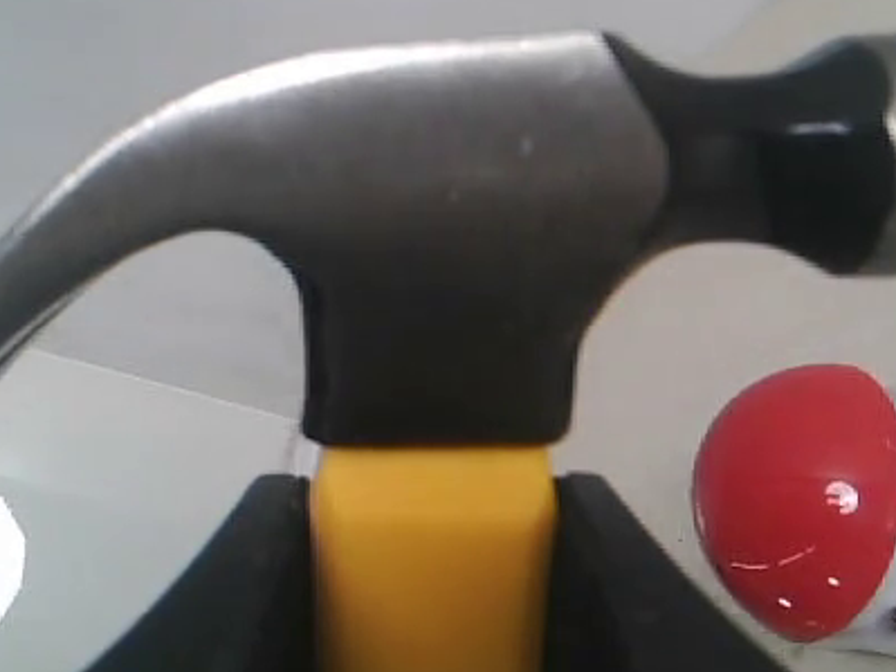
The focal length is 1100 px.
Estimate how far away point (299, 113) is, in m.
0.086
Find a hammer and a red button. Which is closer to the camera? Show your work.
Hammer: pixel (459, 198), depth ≈ 8.6 cm
Red button: pixel (798, 497), depth ≈ 34.8 cm
Compare the depths: 8.6 < 34.8
Closer to the camera: hammer
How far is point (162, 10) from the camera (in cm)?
72.9
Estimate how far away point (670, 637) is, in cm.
8.4
